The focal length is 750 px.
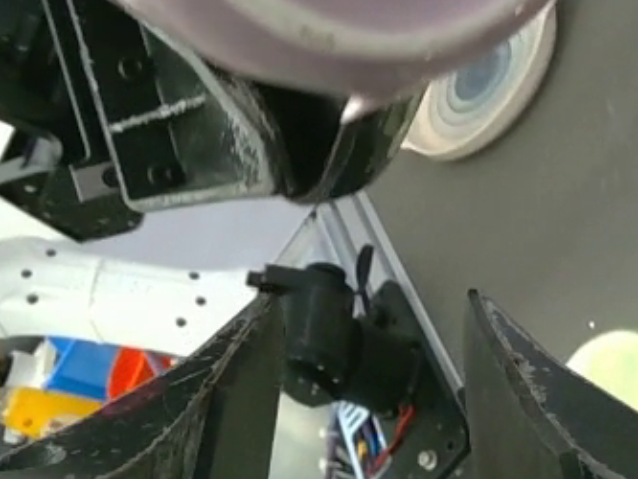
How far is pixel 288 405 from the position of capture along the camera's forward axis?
0.76m

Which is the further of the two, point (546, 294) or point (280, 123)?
point (546, 294)

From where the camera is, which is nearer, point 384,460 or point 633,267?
point 633,267

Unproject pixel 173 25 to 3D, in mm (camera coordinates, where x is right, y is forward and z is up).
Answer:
(-19, 100, 28)

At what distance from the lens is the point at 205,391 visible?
96mm

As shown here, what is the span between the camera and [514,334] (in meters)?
0.12

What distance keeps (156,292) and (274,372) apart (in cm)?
41.0

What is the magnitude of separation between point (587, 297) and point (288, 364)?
205mm

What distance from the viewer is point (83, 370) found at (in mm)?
1052

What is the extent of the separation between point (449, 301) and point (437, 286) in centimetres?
2.4

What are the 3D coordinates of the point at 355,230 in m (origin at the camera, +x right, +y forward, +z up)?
(0.039, 0.784, 0.009)

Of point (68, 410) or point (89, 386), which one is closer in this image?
point (68, 410)

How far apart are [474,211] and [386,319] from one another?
12.0cm

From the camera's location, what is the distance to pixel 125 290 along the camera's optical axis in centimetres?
52.7

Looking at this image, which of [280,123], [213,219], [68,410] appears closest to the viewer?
[280,123]

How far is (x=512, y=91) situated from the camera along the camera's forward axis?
0.61 meters

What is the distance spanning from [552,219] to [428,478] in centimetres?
20.7

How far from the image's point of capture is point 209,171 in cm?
19.3

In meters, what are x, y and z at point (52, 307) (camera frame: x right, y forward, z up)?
(-0.177, 0.523, -0.045)

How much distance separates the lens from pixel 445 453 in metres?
0.53

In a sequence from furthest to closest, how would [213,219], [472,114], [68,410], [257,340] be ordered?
1. [68,410]
2. [213,219]
3. [472,114]
4. [257,340]

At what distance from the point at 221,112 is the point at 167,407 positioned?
10.5 cm

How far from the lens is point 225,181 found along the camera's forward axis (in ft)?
0.60
